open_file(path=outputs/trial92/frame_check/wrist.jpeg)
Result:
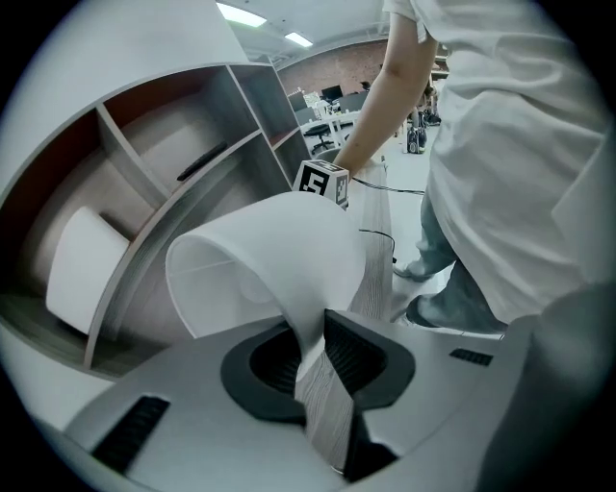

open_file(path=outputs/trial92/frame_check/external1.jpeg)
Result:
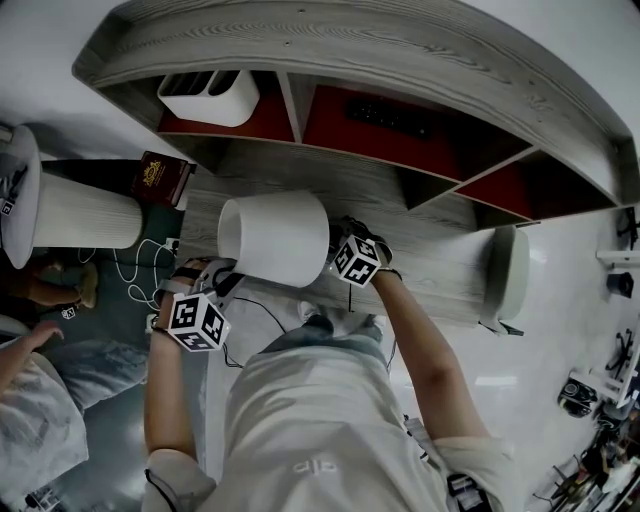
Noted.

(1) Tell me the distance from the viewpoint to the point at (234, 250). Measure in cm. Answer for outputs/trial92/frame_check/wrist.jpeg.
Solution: About 7.6 centimeters
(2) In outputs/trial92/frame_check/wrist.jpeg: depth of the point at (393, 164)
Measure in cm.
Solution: About 177.5 centimeters
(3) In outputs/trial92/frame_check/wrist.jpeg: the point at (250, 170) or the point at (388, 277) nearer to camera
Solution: The point at (388, 277)
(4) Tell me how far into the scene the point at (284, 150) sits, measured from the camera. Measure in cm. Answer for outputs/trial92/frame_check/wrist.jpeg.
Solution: About 62.2 centimeters
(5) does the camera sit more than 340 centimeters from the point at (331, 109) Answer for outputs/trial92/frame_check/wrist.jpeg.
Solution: No
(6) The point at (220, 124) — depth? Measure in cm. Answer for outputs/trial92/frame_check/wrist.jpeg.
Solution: About 33.6 centimeters
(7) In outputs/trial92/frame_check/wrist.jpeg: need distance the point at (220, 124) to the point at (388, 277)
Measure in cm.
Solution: About 65.0 centimeters
